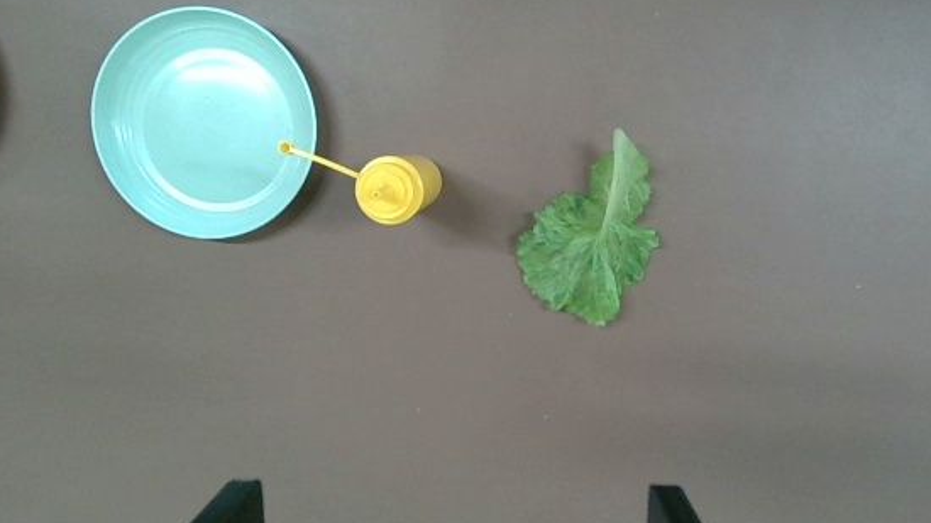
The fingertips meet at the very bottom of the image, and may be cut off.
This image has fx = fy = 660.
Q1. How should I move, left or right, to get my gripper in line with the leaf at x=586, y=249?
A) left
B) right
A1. B

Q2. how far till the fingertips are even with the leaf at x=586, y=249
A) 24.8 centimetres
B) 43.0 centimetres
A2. B

